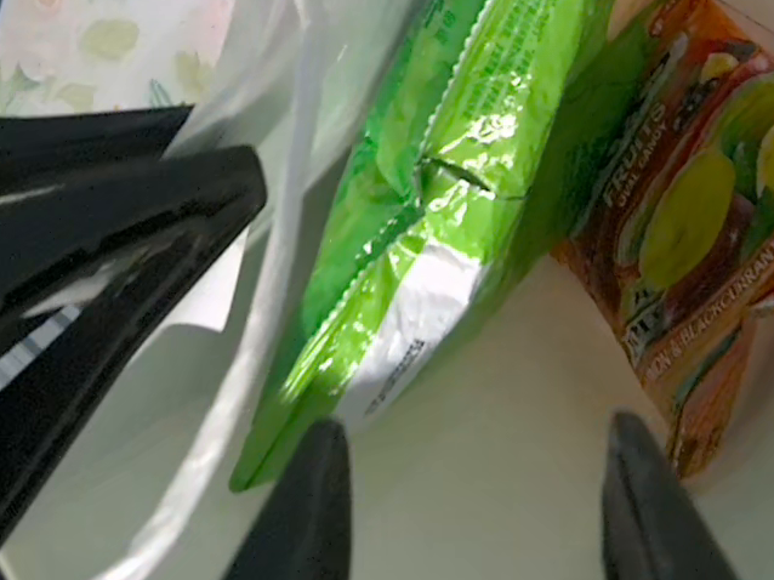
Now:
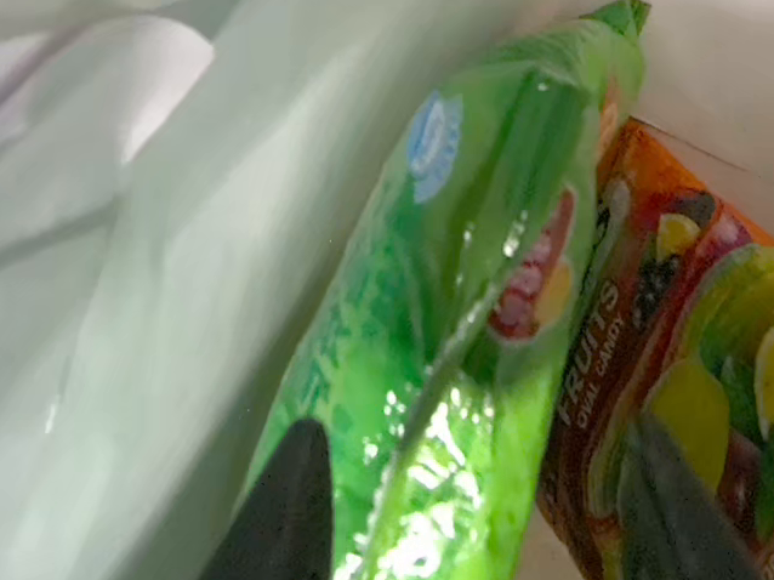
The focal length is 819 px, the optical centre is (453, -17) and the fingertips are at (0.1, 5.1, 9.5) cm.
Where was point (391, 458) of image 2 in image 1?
[473, 32]
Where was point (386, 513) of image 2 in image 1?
[465, 75]
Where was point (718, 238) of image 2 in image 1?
[751, 67]
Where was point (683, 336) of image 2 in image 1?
[709, 132]
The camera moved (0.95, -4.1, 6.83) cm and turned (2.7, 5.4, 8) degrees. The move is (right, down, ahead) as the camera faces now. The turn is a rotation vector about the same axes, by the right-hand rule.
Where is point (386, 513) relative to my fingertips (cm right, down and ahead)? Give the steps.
Match in image 1: (465, 75)
Lens distortion: small
Without the rotation = (465, 75) rotated by (-2.7, -5.4, -8) degrees = (403, 117)
Parallax in y = 117 − 513 = -396 px
Pixels from centre = 117 − (-17) = 134 px
Depth = (focal length × move down − pixels from centre × move ahead) / parallax = (819 × (-4.1) − 134 × 6.83) / (-396) = (-3357.9 − 915.22) / (-396) = -4273.12 / (-396) = 10.8 cm
Right of the camera ≈ -0.9 cm
Down from the camera ≈ 6.5 cm
From the fingertips = (right, down, depth) − fingertips = (-0.9, 6.5, 10.8) − (0.1, 5.1, 9.5) = (-1.0, 1.4, 1.3) cm
Is that point where the fingertips would close? no
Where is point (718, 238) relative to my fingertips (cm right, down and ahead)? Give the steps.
Match in image 1: (751, 67)
Lens distortion: small
Without the rotation = (751, 67) rotated by (-2.7, -5.4, -8) degrees = (679, 67)
Parallax in y = 67 − 238 = -171 px
Pixels from centre = 67 − (-17) = 84 px
Depth = (focal length × move down − pixels from centre × move ahead) / parallax = (819 × (-4.1) − 84 × 6.83) / (-171) = (-3357.9 − 573.72) / (-171) = -3931.62 / (-171) = 23.0 cm
Right of the camera ≈ 7.4 cm
Down from the camera ≈ 6.6 cm
From the fingertips = (right, down, depth) − fingertips = (7.4, 6.6, 23.0) − (0.1, 5.1, 9.5) = (7.3, 1.5, 13.5) cm
Is that point where the fingertips would close? no
